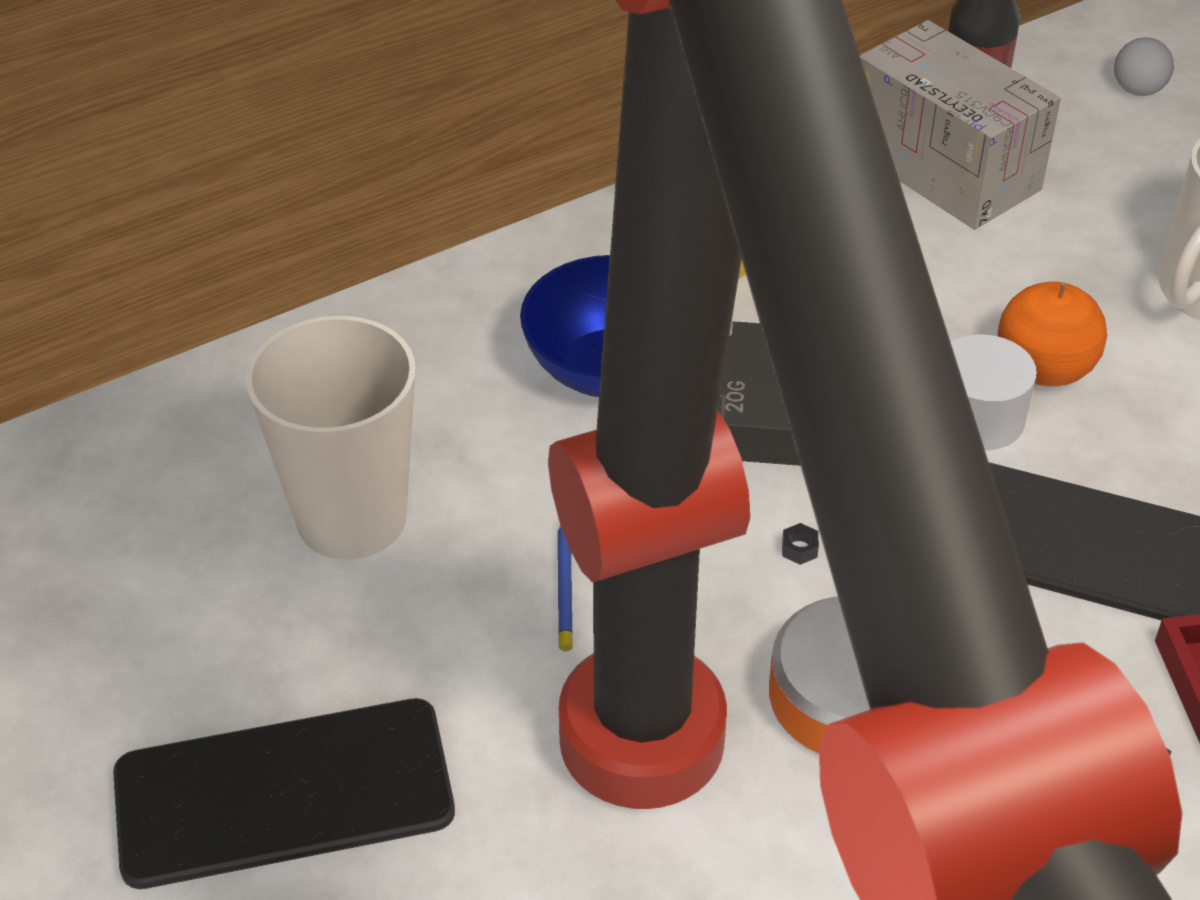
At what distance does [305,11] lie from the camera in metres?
2.763

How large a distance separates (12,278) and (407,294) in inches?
51.89

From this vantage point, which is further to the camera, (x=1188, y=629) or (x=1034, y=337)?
(x=1034, y=337)

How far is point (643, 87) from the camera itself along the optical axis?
60.8cm

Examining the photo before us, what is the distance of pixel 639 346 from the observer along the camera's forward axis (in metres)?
0.704

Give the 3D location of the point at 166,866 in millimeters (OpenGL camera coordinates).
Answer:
(-204, -196, -889)

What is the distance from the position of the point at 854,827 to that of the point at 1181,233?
75.8 centimetres

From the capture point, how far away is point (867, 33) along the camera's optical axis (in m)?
2.719

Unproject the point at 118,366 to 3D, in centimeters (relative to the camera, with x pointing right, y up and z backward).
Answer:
(-57.0, 9.9, -223.7)

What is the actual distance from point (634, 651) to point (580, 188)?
1.672 m

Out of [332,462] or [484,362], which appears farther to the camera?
[484,362]

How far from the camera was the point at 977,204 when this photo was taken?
1.213 meters

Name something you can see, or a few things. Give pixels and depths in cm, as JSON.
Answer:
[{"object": "nut", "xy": [802, 536], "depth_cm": 103.8}, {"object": "pen", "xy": [564, 593], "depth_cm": 100.6}]

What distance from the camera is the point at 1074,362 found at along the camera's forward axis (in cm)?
109.1

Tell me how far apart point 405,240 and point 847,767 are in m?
1.976

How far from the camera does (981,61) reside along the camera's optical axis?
48.43 inches

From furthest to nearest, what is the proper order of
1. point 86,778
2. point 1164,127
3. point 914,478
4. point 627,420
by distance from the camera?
point 1164,127 > point 86,778 > point 627,420 > point 914,478

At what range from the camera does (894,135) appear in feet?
4.084
